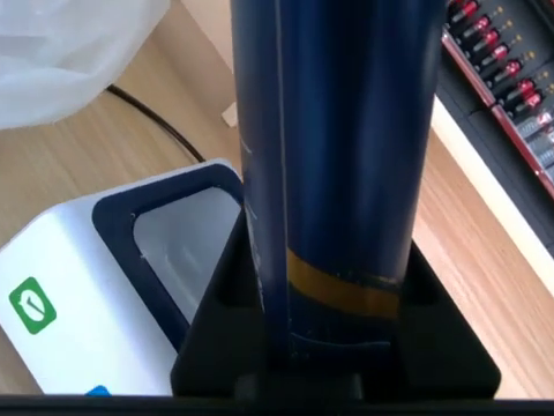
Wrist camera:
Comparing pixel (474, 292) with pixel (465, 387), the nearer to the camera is pixel (465, 387).
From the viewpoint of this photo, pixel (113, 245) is 13.2 centimetres away.
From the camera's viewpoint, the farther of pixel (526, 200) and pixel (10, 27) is pixel (526, 200).
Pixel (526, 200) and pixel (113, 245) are 211.2 centimetres apart.
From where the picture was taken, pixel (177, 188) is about 16.2 centimetres away.
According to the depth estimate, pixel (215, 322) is 7.4 centimetres from the camera.
